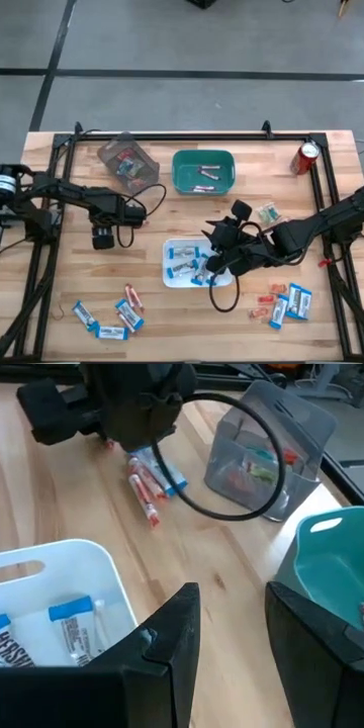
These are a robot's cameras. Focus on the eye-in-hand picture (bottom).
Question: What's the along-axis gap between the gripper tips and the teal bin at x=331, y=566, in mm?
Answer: 267 millimeters

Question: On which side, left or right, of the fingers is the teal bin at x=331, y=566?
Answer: Right

